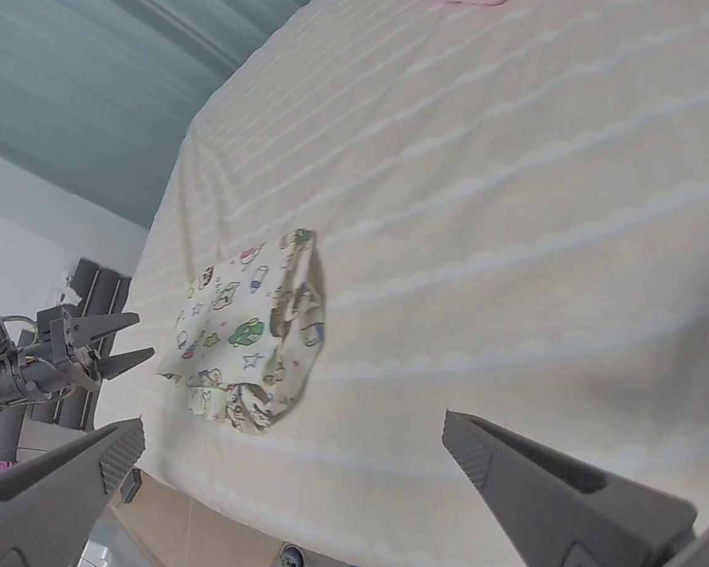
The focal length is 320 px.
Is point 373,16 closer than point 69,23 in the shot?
Yes

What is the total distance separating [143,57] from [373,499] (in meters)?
1.864

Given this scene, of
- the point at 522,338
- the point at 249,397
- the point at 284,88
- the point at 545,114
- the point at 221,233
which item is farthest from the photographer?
the point at 284,88

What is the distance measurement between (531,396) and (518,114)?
0.827ft

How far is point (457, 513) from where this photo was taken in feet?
0.663

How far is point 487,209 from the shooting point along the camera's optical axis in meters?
0.276

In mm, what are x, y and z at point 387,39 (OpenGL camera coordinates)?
(78, 424, -482)

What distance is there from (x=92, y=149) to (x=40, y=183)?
623 mm

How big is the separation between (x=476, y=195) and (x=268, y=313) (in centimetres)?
24.8

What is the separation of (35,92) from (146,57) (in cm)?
77.9

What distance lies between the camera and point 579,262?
0.217 meters

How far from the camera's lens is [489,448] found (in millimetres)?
80

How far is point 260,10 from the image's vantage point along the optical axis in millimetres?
1083

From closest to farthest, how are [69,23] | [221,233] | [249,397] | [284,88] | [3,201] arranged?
[249,397] < [221,233] < [284,88] < [69,23] < [3,201]

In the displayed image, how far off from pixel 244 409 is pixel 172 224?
74.3 cm

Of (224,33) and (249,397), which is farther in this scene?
(224,33)

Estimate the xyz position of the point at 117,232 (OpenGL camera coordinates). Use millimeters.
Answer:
(-1812, 382, -2022)

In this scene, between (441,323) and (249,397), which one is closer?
(441,323)

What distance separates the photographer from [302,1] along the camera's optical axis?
1.078 metres

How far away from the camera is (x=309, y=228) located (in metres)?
0.422

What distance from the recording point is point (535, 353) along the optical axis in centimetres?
21.7

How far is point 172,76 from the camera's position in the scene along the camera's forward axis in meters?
1.254

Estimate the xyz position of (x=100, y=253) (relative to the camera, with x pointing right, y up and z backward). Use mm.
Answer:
(-1857, 202, -1884)
